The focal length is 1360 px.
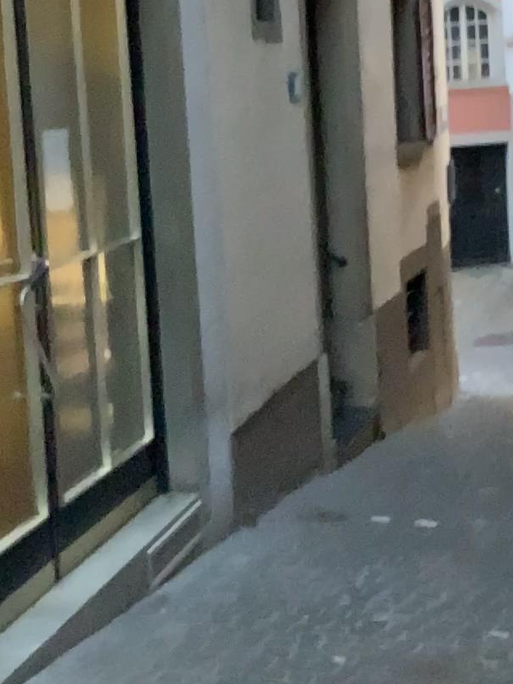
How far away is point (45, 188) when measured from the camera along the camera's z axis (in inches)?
187

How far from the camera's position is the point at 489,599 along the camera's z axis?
4.99 metres

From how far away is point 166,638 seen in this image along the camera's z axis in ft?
15.1

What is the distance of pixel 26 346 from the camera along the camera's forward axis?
4687 millimetres
